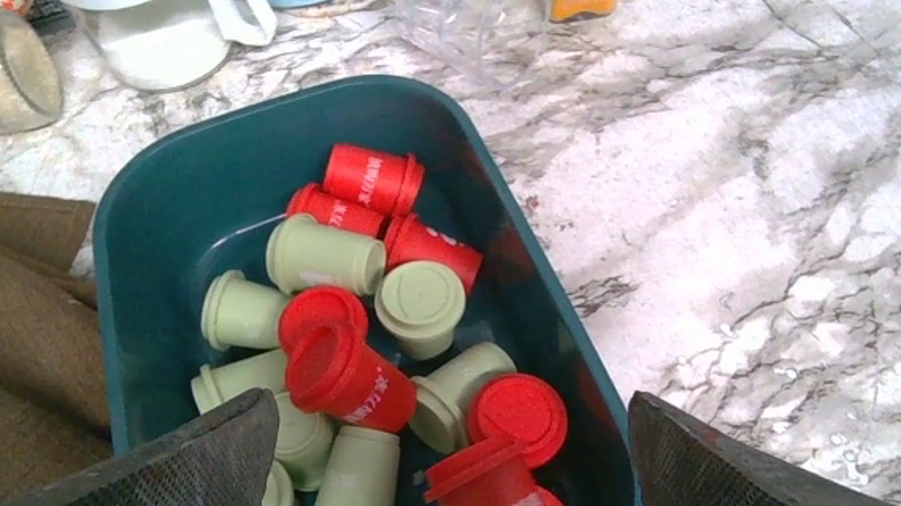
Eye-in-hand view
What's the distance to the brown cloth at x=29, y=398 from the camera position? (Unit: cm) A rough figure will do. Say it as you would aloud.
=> twenty-five centimetres
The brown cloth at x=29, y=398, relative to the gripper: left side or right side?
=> left
